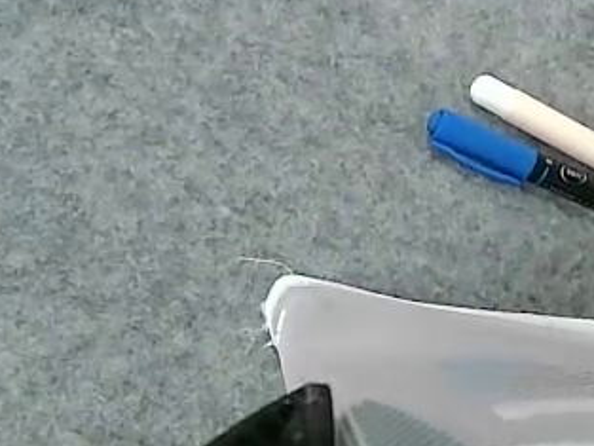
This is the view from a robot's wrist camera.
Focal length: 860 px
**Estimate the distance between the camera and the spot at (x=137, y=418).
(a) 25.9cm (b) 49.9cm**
a

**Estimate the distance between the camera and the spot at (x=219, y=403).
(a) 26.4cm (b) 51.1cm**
a

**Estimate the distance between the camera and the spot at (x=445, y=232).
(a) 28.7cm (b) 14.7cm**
a

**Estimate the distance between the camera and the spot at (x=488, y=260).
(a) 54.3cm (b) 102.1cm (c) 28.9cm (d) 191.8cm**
c

